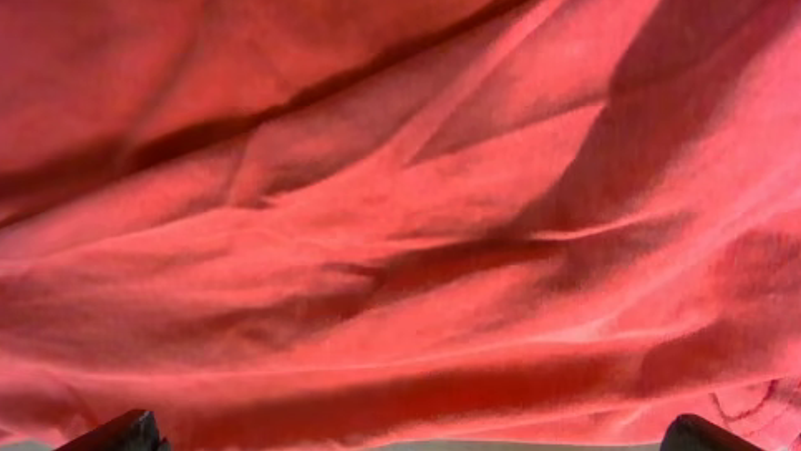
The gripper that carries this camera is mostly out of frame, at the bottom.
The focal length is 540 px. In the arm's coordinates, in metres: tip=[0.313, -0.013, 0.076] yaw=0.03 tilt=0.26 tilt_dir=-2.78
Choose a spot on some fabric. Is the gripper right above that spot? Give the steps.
Fabric: pixel (347, 198)
Spot straight below the gripper: (480, 223)
Gap right in the image ≈ -0.042 m
Gap up in the image ≈ 0.006 m
Image right, in the arm's axes = (cos(yaw), sin(yaw)) = (cos(0.03), sin(0.03)) = (1.000, 0.030)
Image up, in the arm's axes = (-sin(yaw), cos(yaw)) = (-0.030, 1.000)
Move = gap right × image right + gap up × image up = -0.042 × (1.000, 0.030) + 0.006 × (-0.030, 1.000) = (-0.042, 0.005) m
Target = tip + move = (0.313, -0.013) + (-0.042, 0.005) = (0.271, -0.008) m
Length of the move = √((-0.042)² + 0.005²) = 0.042 m
Lined up (within 0.02 m)? 0.042 ≥ 0.02, so no
